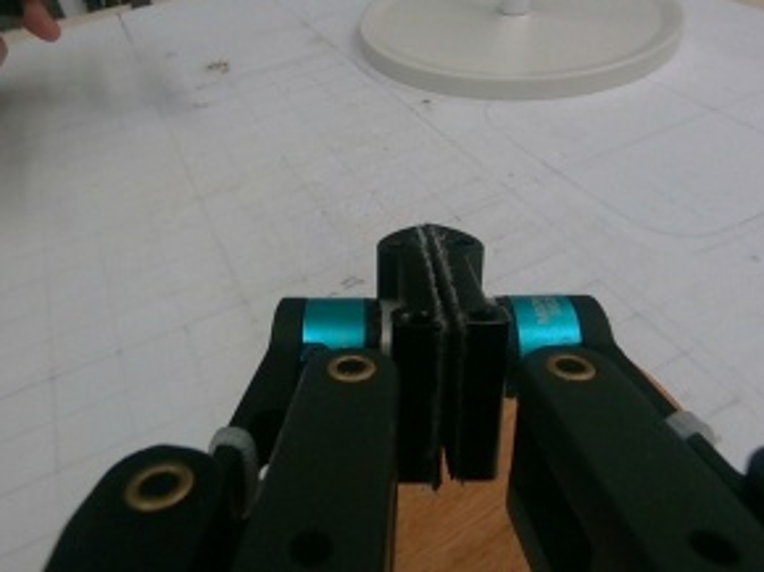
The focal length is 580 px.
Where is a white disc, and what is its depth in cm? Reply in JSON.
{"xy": [596, 35], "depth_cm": 34.1}
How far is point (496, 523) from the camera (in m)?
0.142
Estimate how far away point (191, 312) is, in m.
0.218
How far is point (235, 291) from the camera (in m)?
0.223
